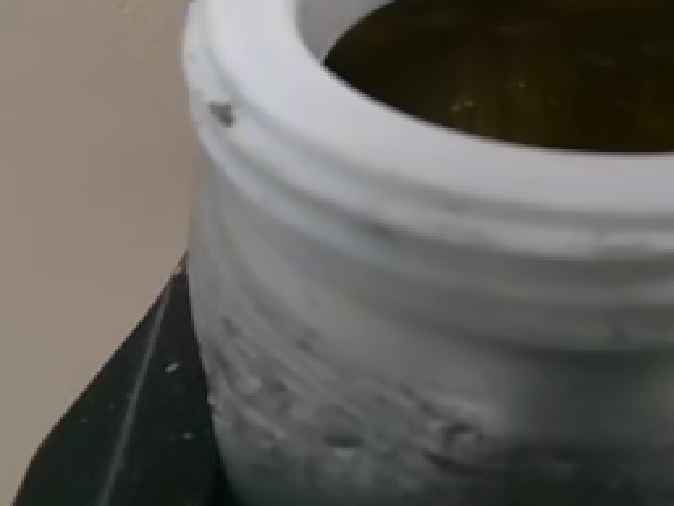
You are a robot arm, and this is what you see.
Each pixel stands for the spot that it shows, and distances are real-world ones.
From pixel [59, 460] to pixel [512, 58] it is 3.9 centimetres.
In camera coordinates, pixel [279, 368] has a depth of 5.7 centimetres.
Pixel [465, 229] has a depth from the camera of 4.9 centimetres.
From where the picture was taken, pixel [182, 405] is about 6.9 centimetres away.
